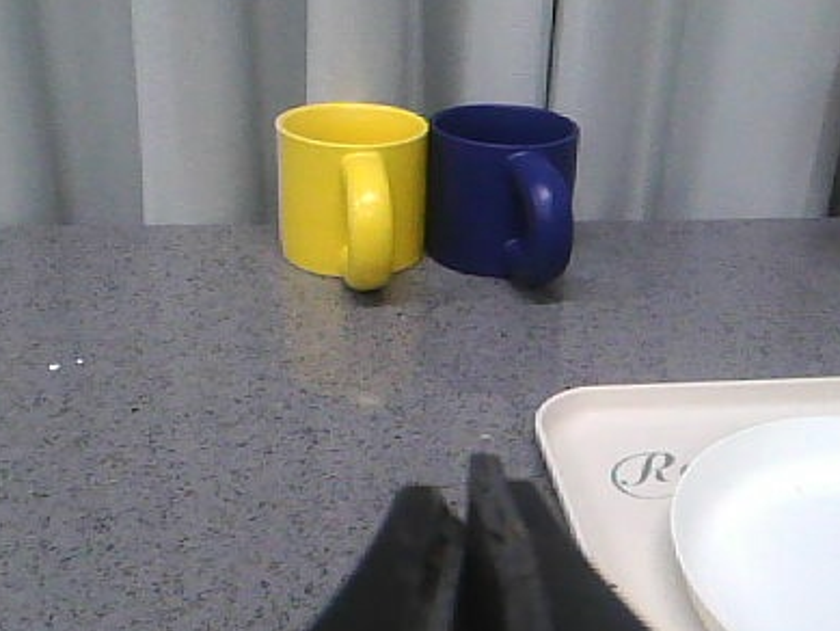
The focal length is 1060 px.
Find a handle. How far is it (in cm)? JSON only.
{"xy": [366, 178], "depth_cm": 57.2}
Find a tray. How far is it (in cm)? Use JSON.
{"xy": [616, 441], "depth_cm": 47.0}
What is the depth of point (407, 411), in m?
0.49
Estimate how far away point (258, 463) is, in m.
0.44
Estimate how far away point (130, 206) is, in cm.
69.3
